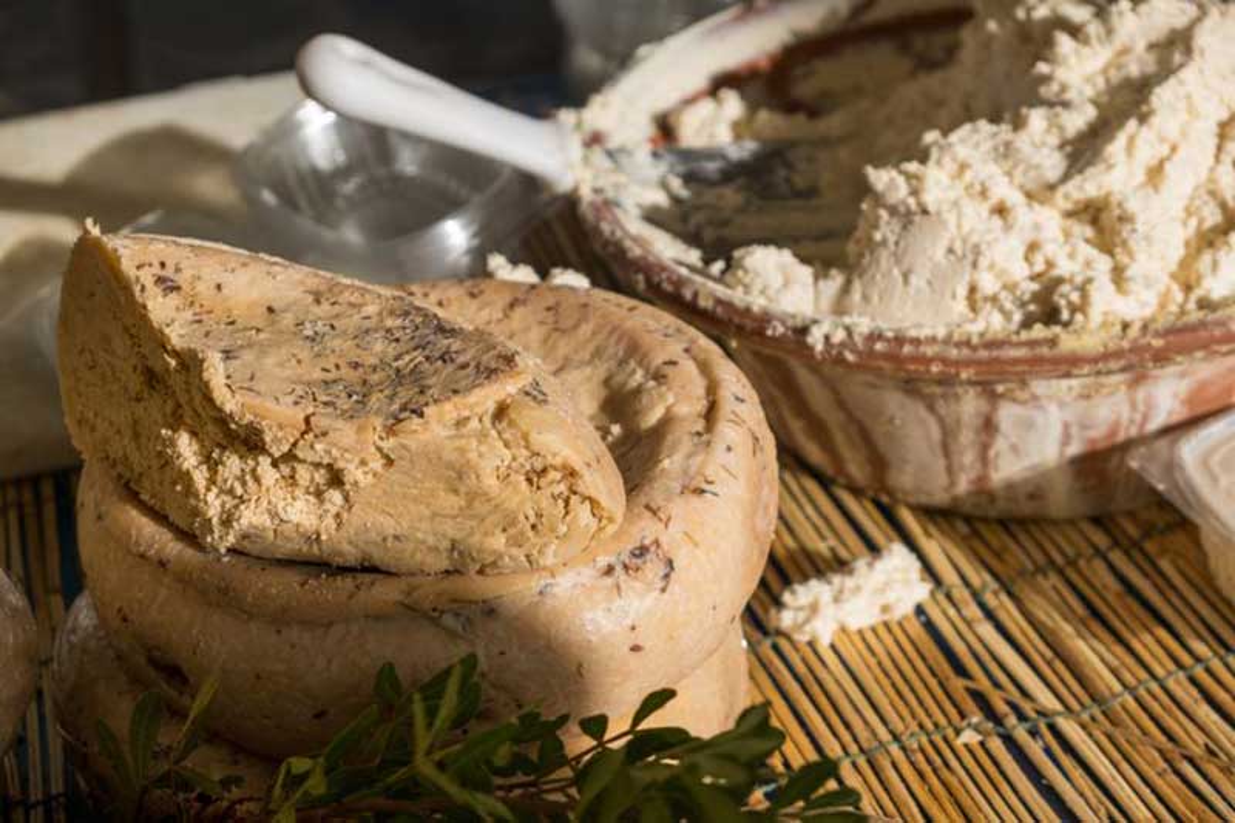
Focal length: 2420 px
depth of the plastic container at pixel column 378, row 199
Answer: Depth: 0.963 m.
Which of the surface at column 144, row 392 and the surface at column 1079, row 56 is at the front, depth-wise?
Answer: Going with the surface at column 144, row 392.
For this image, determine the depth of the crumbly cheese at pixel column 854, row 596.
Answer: That's 0.743 m.
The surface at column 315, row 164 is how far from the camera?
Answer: Approximately 0.966 m.
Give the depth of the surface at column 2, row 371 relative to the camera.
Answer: About 0.844 m from the camera.
